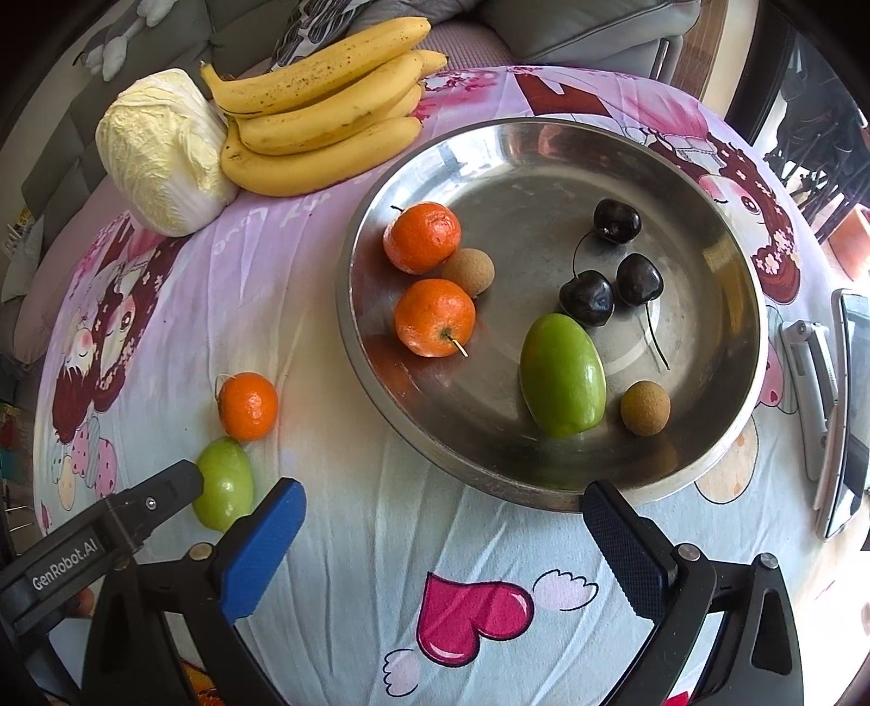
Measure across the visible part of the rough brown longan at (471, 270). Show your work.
Physical size ≈ 2.5 cm
Endpoints: (450, 256), (491, 284)
Size in the image = √((491 - 450)² + (284 - 256)²) = 50 px
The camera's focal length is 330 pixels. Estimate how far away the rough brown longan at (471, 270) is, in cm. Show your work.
Depth = focal length × physical size / size in the image = 330 × 2.5 / 50 = 16.5 cm
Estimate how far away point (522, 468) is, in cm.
13.0
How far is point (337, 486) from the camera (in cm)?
15.2
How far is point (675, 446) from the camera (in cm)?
12.4
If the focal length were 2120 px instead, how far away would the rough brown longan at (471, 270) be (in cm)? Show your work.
Depth = focal length × physical size / size in the image = 2120 × 2.5 / 50 = 106.0 cm
